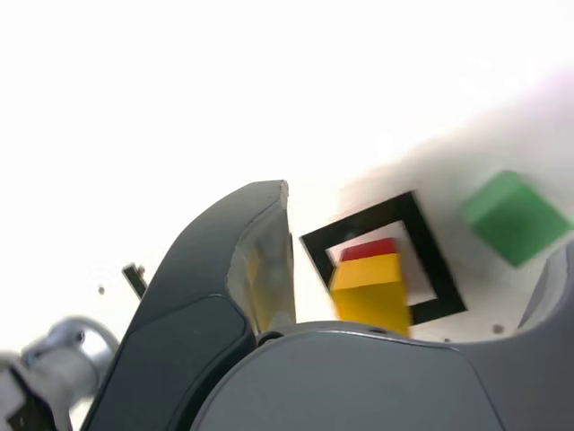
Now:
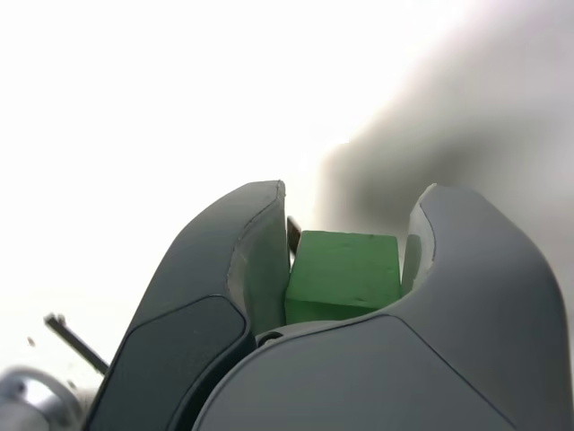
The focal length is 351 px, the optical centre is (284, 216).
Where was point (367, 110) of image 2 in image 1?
[517, 94]
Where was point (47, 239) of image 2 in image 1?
[155, 184]
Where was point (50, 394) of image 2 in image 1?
[104, 346]
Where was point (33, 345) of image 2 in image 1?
[102, 293]
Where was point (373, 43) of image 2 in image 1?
[541, 30]
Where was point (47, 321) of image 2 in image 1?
[125, 271]
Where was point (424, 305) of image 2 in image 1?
on the gripper
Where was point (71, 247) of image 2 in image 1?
[176, 195]
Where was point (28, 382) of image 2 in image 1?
[86, 332]
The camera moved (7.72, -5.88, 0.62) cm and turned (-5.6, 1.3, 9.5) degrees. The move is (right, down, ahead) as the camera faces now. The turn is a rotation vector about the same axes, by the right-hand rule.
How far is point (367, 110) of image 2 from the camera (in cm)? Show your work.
In image 1: (517, 94)
Lens distortion: small
With the camera's turn undone = (517, 94) rotated by (5.6, -1.3, -9.5) degrees = (489, 18)
Parallax in x = 489 - 367 = 122 px
Pixels from centre = 489 - 284 = 205 px
Depth = (focal length × move right - pixels from centre × move ahead) / parallax = (351 × 7.72 - 205 × 0.62) / 122 = (2709.72 - 127.1) / 122 = 2582.62 / 122 = 21.2 cm
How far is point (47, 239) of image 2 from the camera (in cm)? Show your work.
In image 1: (155, 184)
Lens distortion: small
With the camera's turn undone = (155, 184) rotated by (5.6, -1.3, -9.5) degrees = (138, 172)
Parallax in x = 138 - 47 = 91 px
Pixels from centre = 138 - 284 = -146 px
Depth = (focal length × move right - pixels from centre × move ahead) / parallax = (351 × 7.72 - (-146) × 0.62) / 91 = (2709.72 - (-90.52)) / 91 = 2800.24 / 91 = 30.8 cm
